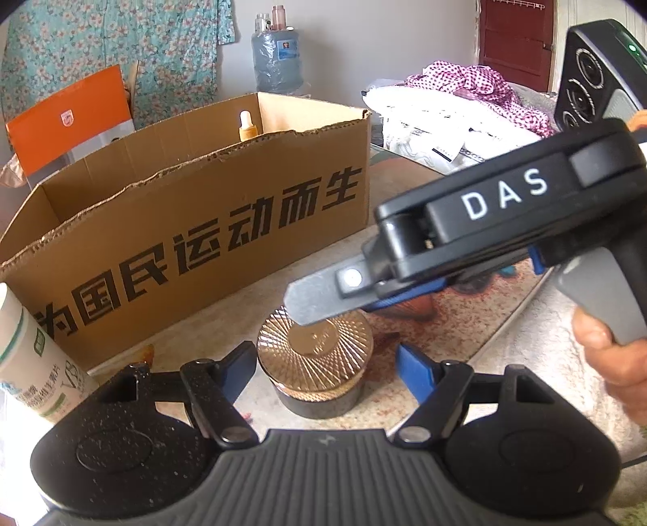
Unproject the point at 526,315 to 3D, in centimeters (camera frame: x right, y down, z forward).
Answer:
(16.2, 3.1, 20.4)

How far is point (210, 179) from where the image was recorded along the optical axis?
0.17 m

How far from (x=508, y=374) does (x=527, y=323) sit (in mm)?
155

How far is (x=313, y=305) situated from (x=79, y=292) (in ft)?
0.52

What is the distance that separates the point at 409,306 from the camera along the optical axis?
220mm

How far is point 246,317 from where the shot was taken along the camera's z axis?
0.21 metres

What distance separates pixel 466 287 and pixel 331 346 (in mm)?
150

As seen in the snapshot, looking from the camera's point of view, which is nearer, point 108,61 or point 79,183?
point 79,183

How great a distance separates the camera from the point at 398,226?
7.0 centimetres

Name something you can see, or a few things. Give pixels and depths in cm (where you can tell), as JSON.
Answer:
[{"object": "orange carton", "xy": [69, 117]}, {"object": "cardboard box", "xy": [202, 227], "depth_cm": 18.3}, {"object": "dropper bottle", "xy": [248, 128], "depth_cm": 30.5}, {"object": "white supplement bottle", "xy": [28, 364]}, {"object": "ribbed copper lid", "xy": [316, 356], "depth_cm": 13.0}]

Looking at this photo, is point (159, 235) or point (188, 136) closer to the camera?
point (159, 235)

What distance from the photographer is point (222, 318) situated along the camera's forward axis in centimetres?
21.4

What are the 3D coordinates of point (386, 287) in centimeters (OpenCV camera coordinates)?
(1.9, 0.3, 9.2)

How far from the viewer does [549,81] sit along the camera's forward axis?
5.568 feet

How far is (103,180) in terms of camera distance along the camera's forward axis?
11.09 inches

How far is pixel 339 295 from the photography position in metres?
0.10

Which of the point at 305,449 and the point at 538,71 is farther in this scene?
the point at 538,71

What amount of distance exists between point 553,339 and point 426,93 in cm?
51.5
